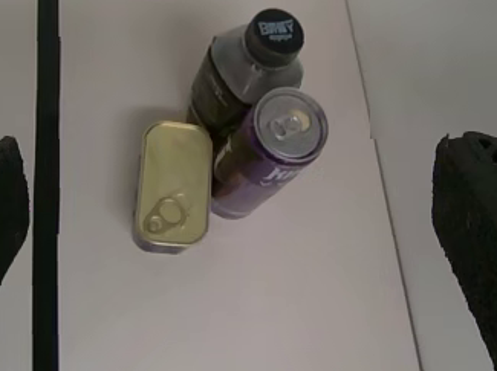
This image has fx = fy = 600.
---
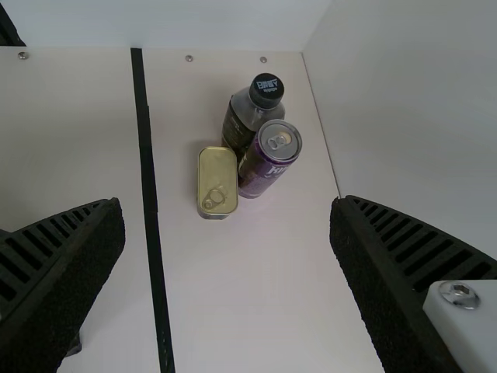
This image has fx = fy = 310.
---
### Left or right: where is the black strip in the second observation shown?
Left.

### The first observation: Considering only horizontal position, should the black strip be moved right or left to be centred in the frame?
Right.

